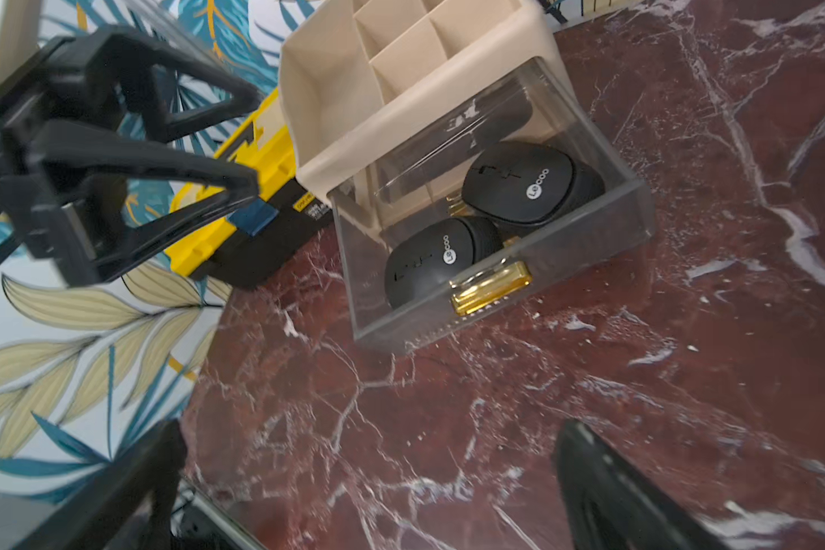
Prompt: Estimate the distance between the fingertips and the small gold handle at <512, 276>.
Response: 15.2 centimeters

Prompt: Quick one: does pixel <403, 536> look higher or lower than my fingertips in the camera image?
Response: lower

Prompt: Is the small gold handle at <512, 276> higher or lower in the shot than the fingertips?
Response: higher

